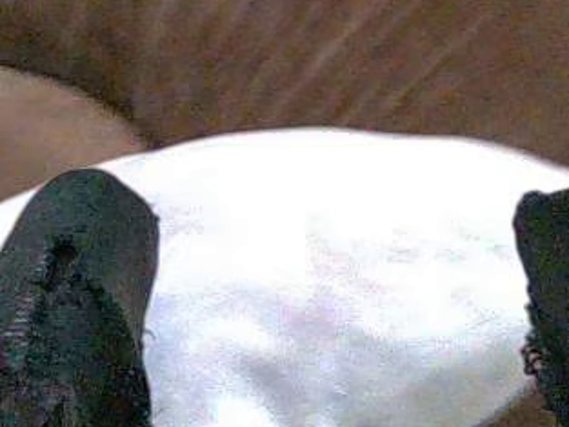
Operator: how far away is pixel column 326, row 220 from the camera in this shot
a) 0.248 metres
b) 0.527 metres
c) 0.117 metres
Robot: a)
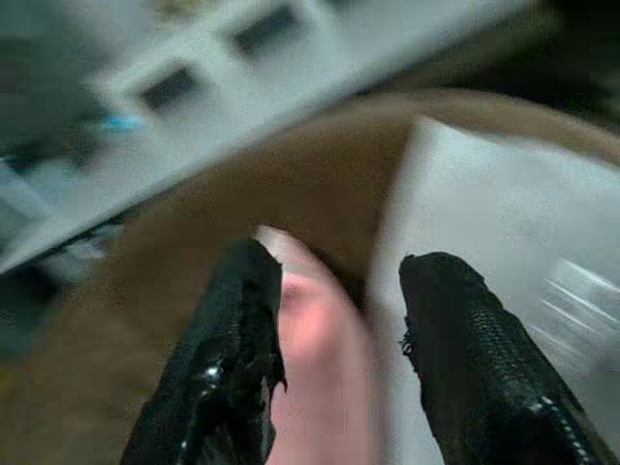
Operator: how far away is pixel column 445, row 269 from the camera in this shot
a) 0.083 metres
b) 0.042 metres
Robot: a)
